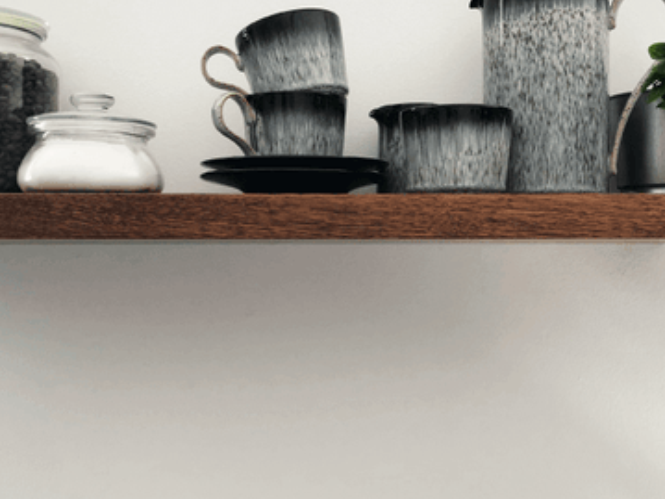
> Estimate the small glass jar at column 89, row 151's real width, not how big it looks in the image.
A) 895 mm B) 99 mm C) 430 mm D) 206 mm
B
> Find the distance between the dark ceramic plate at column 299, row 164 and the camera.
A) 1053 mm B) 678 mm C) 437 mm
B
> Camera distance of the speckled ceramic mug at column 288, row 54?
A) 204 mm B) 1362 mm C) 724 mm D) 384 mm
C
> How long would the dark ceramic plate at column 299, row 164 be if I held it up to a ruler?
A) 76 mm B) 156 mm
B
